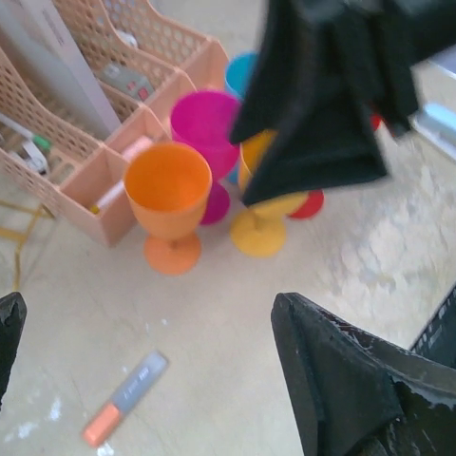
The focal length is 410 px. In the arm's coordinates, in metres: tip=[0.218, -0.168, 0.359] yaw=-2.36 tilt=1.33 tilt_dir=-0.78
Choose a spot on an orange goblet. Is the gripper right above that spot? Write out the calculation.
Orange goblet: pixel (167, 176)
Where the gripper would land: (180, 404)
Gap right in the picture ≈ -0.009 m
Gap up in the picture ≈ 0.216 m
Picture right, in the arm's axes = (cos(yaw), sin(yaw)) = (cos(-2.36), sin(-2.36)) = (-0.710, -0.704)
Picture up, in the arm's axes = (-sin(yaw), cos(yaw)) = (0.704, -0.710)
Move = gap right × picture right + gap up × picture up = -0.009 × (-0.710, -0.704) + 0.216 × (0.704, -0.710) = (0.158, -0.147) m
Goal = tip + move = (0.218, -0.168) + (0.158, -0.147) = (0.376, -0.315) m
Distance to move = √(0.158² + (-0.147)²) = 0.216 m
Lined up (within 0.02 m)? 0.216 ≥ 0.02, so no
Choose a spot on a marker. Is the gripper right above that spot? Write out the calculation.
Marker: pixel (145, 374)
Where the gripper would land: (180, 404)
Gap right in the picture ≈ -0.038 m
Gap up in the picture ≈ 0.030 m
Picture right, in the arm's axes = (cos(yaw), sin(yaw)) = (cos(-2.36), sin(-2.36)) = (-0.710, -0.704)
Picture up, in the arm's axes = (-sin(yaw), cos(yaw)) = (0.704, -0.710)
Move = gap right × picture right + gap up × picture up = -0.038 × (-0.710, -0.704) + 0.030 × (0.704, -0.710) = (0.048, 0.005) m
Goal = tip + move = (0.218, -0.168) + (0.048, 0.005) = (0.266, -0.163) m
Distance to move = √(0.048² + 0.005²) = 0.048 m
Lined up (within 0.02 m)? 0.048 ≥ 0.02, so no
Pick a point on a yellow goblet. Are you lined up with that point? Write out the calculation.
Yellow goblet: pixel (251, 228)
Where the gripper would land: (180, 404)
Gap right in the picture ≈ 0.096 m
Gap up in the picture ≈ 0.216 m
Picture right, in the arm's axes = (cos(yaw), sin(yaw)) = (cos(-2.36), sin(-2.36)) = (-0.710, -0.704)
Picture up, in the arm's axes = (-sin(yaw), cos(yaw)) = (0.704, -0.710)
Move = gap right × picture right + gap up × picture up = 0.096 × (-0.710, -0.704) + 0.216 × (0.704, -0.710) = (0.084, -0.221) m
Goal = tip + move = (0.218, -0.168) + (0.084, -0.221) = (0.302, -0.389) m
Distance to move = √(0.084² + (-0.221)²) = 0.236 m
Lined up (within 0.02 m)? 0.236 ≥ 0.02, so no
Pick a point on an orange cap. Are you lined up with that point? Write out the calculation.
Orange cap: pixel (97, 431)
Where the gripper would land: (180, 404)
Gap right in the picture ≈ -0.087 m
Gap up in the picture ≈ -0.028 m
Picture right, in the arm's axes = (cos(yaw), sin(yaw)) = (cos(-2.36), sin(-2.36)) = (-0.710, -0.704)
Picture up, in the arm's axes = (-sin(yaw), cos(yaw)) = (0.704, -0.710)
Move = gap right × picture right + gap up × picture up = -0.087 × (-0.710, -0.704) + (-0.028) × (0.704, -0.710) = (0.042, 0.081) m
Goal = tip + move = (0.218, -0.168) + (0.042, 0.081) = (0.260, -0.087) m
Distance to move = √(0.042² + 0.081²) = 0.091 m
Lined up (within 0.02 m)? 0.091 ≥ 0.02, so no
